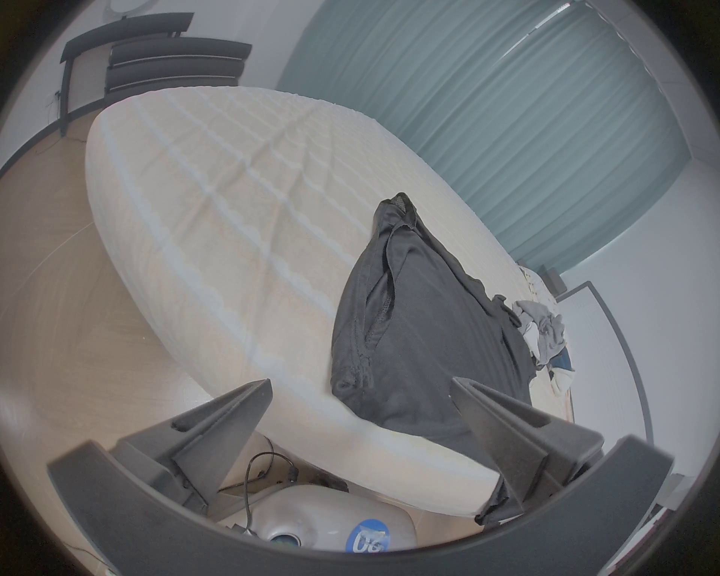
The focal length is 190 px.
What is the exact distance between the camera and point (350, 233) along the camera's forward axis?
0.27 m

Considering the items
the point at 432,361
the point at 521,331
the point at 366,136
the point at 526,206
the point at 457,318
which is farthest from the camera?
the point at 526,206

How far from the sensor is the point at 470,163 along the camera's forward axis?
120.3 centimetres

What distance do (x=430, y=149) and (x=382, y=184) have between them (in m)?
1.29

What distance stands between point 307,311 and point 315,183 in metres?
0.22

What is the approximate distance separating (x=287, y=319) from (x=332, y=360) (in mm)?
54

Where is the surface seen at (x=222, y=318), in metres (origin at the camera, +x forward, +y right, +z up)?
(0.137, -0.109, -0.025)

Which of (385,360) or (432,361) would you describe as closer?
(385,360)

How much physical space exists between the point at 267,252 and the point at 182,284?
0.279 ft

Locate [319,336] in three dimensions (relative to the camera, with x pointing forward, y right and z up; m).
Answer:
(0.172, -0.035, -0.044)

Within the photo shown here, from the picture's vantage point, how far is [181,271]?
0.13 metres

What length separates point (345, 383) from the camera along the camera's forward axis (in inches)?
6.16

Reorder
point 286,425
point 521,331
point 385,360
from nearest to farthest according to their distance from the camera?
point 286,425, point 385,360, point 521,331

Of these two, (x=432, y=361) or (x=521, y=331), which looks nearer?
(x=432, y=361)

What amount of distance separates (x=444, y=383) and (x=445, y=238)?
1.257 feet

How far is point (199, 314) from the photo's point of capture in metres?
0.13

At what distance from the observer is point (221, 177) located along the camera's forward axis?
192 millimetres

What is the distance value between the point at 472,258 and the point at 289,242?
0.54 m

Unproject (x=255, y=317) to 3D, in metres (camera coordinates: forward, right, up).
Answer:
(0.151, -0.086, -0.025)

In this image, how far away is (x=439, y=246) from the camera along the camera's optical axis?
1.286ft

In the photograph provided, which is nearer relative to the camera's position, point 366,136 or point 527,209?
point 366,136

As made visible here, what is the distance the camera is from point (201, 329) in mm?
128

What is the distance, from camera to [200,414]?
50mm
